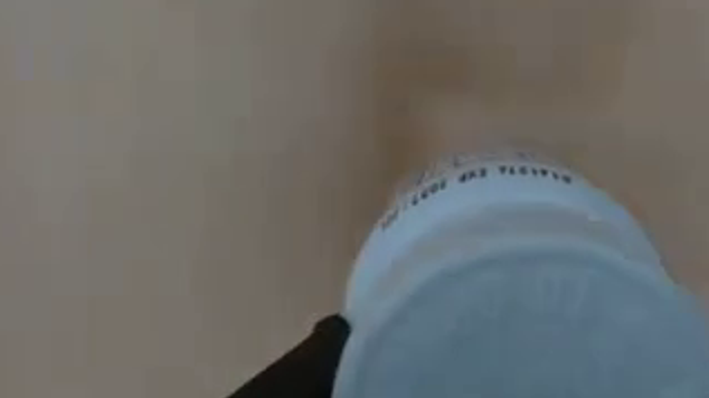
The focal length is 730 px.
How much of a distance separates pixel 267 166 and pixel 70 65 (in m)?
0.047

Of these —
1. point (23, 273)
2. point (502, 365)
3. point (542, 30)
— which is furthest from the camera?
point (23, 273)

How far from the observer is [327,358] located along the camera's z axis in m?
0.090

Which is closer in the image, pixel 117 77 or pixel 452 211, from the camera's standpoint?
pixel 452 211

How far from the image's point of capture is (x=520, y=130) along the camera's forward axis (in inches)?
6.18

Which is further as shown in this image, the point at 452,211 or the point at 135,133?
the point at 135,133

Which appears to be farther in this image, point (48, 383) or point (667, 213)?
point (48, 383)

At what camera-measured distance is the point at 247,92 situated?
0.163 m

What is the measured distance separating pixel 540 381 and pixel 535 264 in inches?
0.47

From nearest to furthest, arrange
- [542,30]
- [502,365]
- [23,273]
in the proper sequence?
[502,365]
[542,30]
[23,273]

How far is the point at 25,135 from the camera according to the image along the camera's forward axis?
0.170m

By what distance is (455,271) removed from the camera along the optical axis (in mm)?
71

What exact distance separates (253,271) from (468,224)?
0.097m

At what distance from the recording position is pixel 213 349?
172mm

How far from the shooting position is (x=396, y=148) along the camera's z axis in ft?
0.527

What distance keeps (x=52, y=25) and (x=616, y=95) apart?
0.401 ft

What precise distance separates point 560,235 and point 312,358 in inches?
1.43

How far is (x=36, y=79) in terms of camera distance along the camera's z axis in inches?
6.63

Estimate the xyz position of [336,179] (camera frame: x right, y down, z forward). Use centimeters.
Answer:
(-0.3, -0.4, 16.3)

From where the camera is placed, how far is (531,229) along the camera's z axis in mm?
73

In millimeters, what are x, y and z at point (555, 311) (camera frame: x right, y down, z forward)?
(20, 11, 70)

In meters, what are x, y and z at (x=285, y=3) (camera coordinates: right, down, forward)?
(-0.014, -0.041, 0.160)
